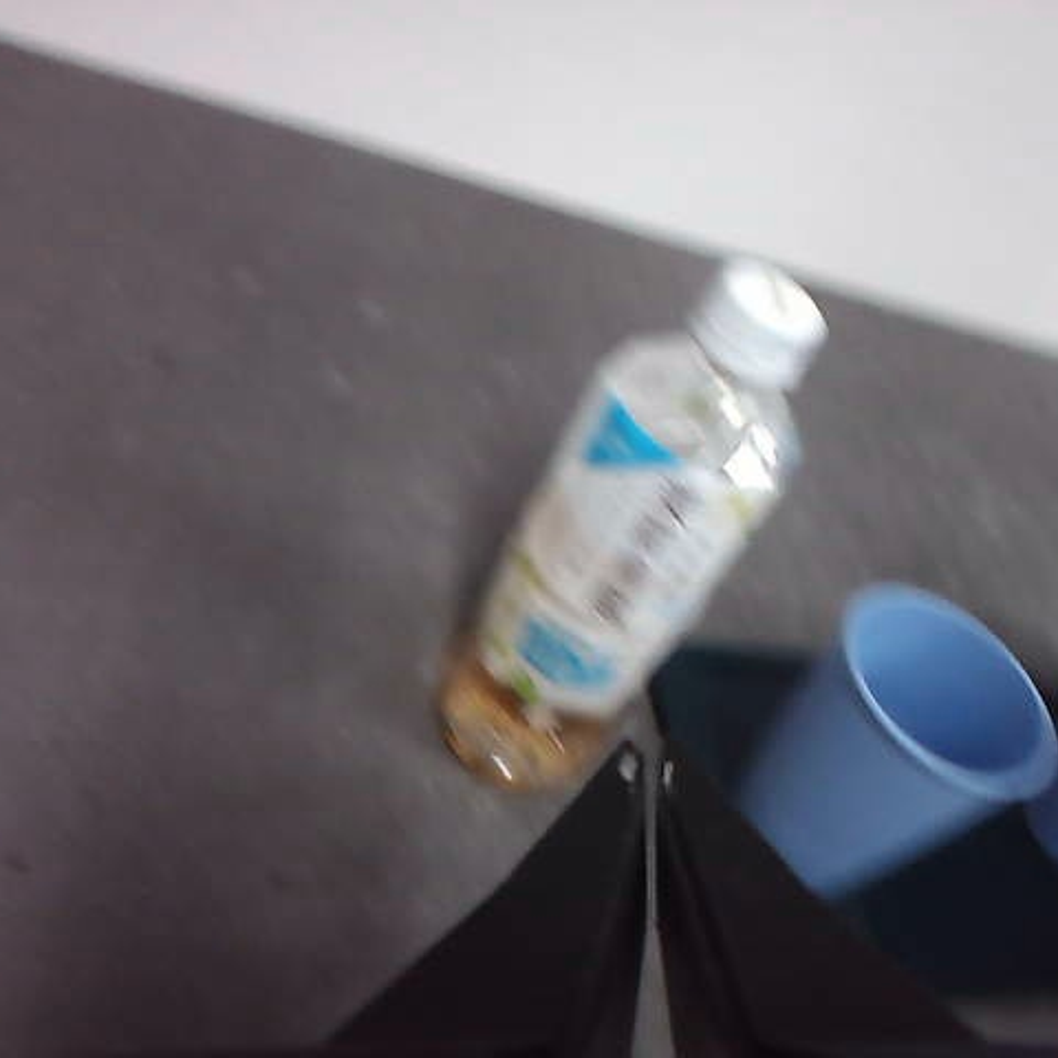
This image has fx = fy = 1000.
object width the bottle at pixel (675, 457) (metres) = 0.061
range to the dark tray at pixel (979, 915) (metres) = 0.422
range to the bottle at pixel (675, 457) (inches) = 10.7
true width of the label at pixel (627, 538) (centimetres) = 6.4
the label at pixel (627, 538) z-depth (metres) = 0.289
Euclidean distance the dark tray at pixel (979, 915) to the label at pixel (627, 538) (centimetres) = 25.3
